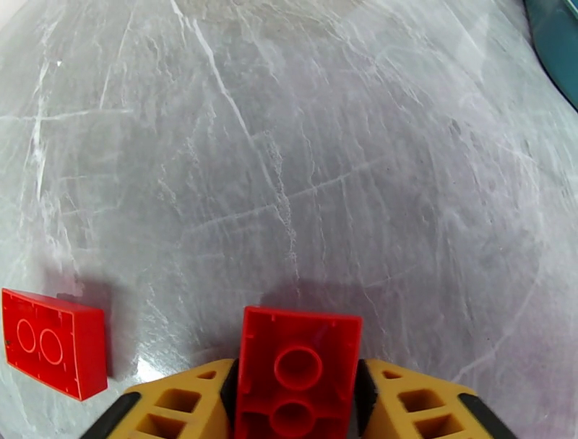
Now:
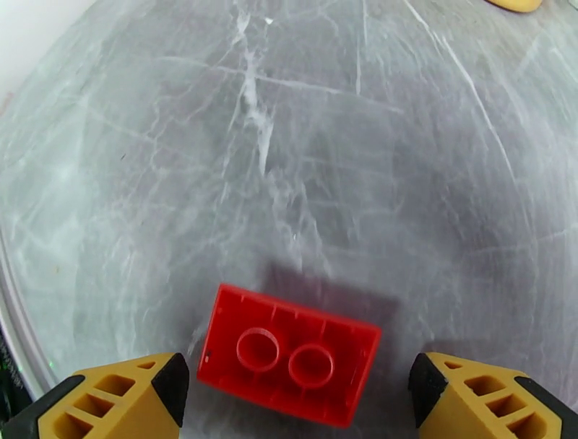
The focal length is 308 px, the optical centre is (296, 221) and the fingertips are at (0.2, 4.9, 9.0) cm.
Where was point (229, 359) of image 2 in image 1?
[17, 345]
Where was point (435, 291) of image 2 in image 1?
[158, 274]
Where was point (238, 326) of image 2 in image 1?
[15, 318]
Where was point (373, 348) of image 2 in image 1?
[73, 328]
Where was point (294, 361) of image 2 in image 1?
[42, 343]
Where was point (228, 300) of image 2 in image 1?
[7, 299]
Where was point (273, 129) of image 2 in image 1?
[45, 161]
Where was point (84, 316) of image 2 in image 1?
out of view
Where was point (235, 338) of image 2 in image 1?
[16, 328]
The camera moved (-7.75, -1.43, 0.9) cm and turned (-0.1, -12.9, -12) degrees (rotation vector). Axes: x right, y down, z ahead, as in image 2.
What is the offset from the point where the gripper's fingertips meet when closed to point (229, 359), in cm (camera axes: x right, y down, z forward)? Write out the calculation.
Match in image 1: (17, 345)
Lens distortion: too large to triangulate
Depth ≈ 8.2 cm
Right of the camera ≈ -2.0 cm
Down from the camera ≈ 4.1 cm
Offset = (right, down, depth) - fingertips = (-2.0, 4.1, 8.2) - (0.2, 4.9, 9.0) = (-2.2, -0.8, -0.8) cm
Between the fingers? maybe
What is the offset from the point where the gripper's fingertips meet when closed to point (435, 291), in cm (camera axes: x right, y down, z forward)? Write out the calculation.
Match in image 1: (158, 274)
Lens distortion: too large to triangulate
Depth ≈ 9.8 cm
Right of the camera ≈ 4.9 cm
Down from the camera ≈ 2.5 cm
Offset = (right, down, depth) - fingertips = (4.9, 2.5, 9.8) - (0.2, 4.9, 9.0) = (4.7, -2.4, 0.8) cm
Between the fingers? no
